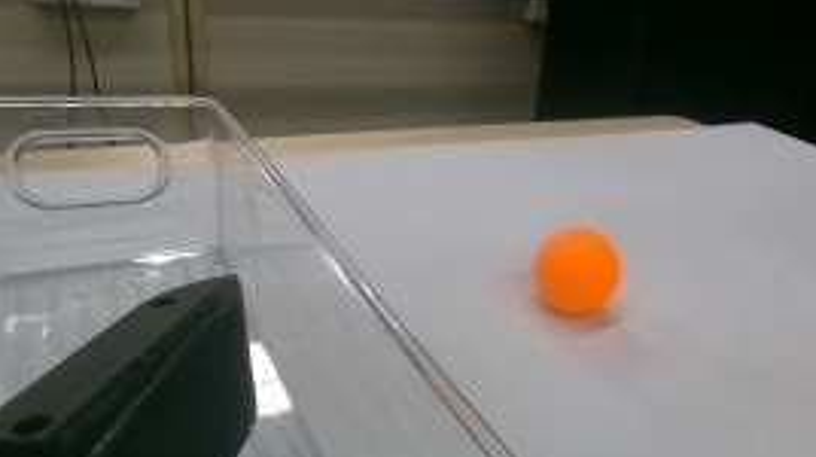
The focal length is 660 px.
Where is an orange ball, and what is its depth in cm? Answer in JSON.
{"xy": [576, 260], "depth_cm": 29.1}
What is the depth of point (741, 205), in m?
0.47
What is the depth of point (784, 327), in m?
0.33
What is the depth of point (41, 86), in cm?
127.7
